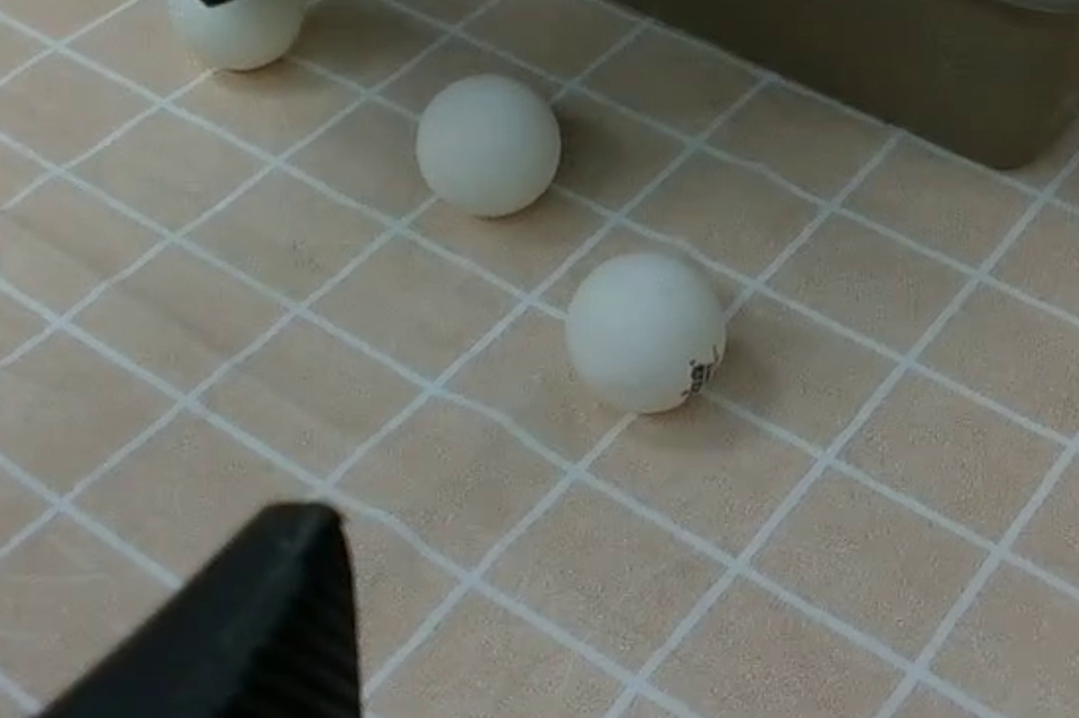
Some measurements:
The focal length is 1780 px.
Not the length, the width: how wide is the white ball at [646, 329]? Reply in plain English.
Best guess: 38mm.
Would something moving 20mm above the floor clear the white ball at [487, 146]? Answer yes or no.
No.
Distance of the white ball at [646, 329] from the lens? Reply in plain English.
Around 430mm.
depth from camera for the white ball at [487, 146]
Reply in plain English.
About 484mm from the camera.
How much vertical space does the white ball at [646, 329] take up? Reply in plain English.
Its top is 35mm up.
